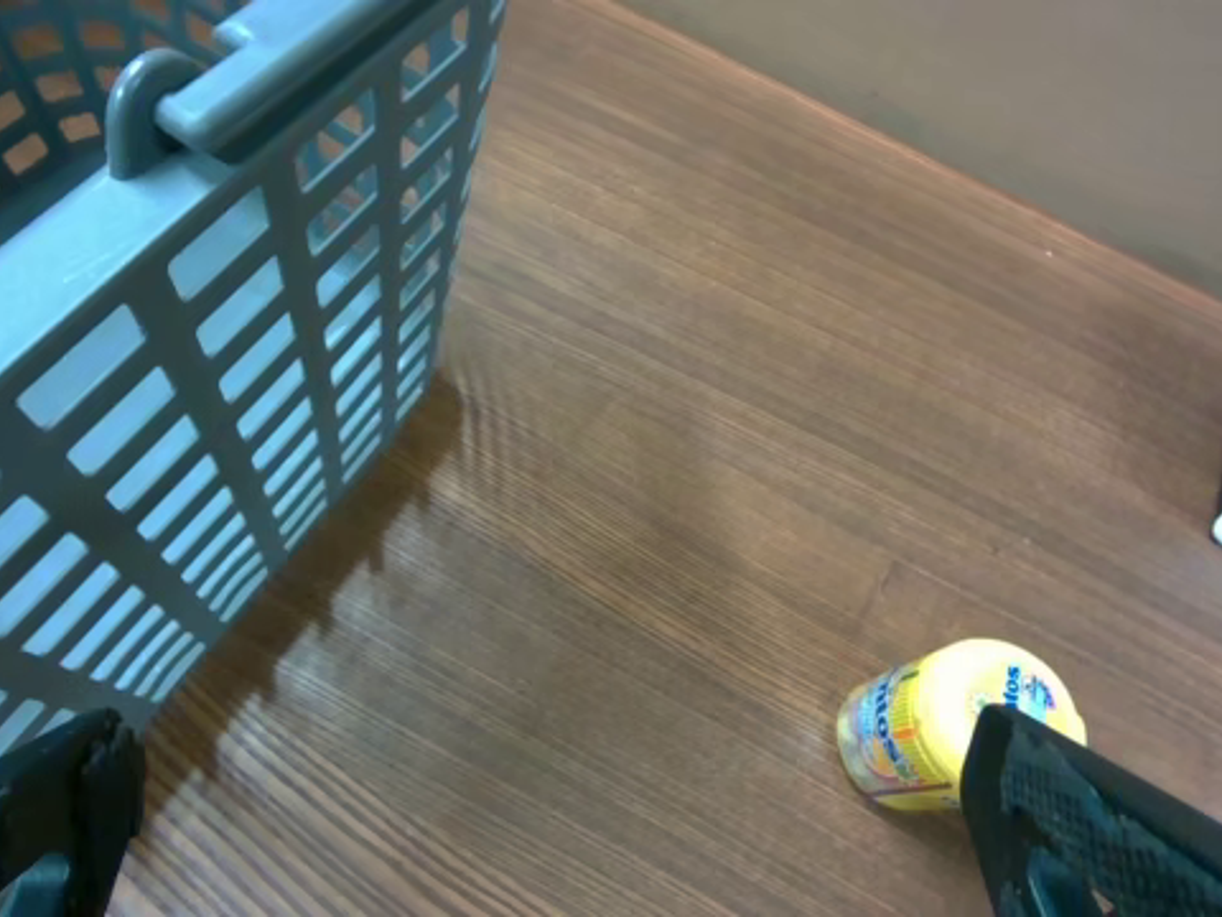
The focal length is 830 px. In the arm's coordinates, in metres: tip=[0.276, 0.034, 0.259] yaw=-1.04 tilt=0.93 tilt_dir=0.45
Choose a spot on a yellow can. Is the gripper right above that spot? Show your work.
Yellow can: pixel (912, 711)
Going straight down, the gripper lands at: (474, 838)
Error right in the picture ≈ 0.157 m
Error up in the picture ≈ 0.041 m
Picture right, in the arm's axes = (cos(yaw), sin(yaw)) = (cos(-1.04), sin(-1.04)) = (0.506, -0.862)
Picture up, in the arm's axes = (-sin(yaw), cos(yaw)) = (0.862, 0.506)
Move = error right · picture right + error up · picture up = 0.157 · (0.506, -0.862) + 0.041 · (0.862, 0.506) = (0.115, -0.115) m
Goal = tip + move = (0.276, 0.034) + (0.115, -0.115) = (0.391, -0.081) m
Length of the move = √(0.115² + (-0.115)²) = 0.163 m
Lined up (within 0.02 m)? 0.163 ≥ 0.02, so no
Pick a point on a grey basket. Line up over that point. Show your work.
Grey basket: pixel (90, 396)
Going straight down, the gripper lands at: (474, 838)
Error right in the picture ≈ -0.085 m
Error up in the picture ≈ 0.068 m
Picture right, in the arm's axes = (cos(yaw), sin(yaw)) = (cos(-1.04), sin(-1.04)) = (0.506, -0.862)
Picture up, in the arm's axes = (-sin(yaw), cos(yaw)) = (0.862, 0.506)
Move = error right · picture right + error up · picture up = -0.085 · (0.506, -0.862) + 0.068 · (0.862, 0.506) = (0.016, 0.108) m
Goal = tip + move = (0.276, 0.034) + (0.016, 0.108) = (0.292, 0.142) m
Length of the move = √(0.016² + 0.108²) = 0.109 m
Lined up before the move (within 0.02 m)? 0.109 ≥ 0.02, so no
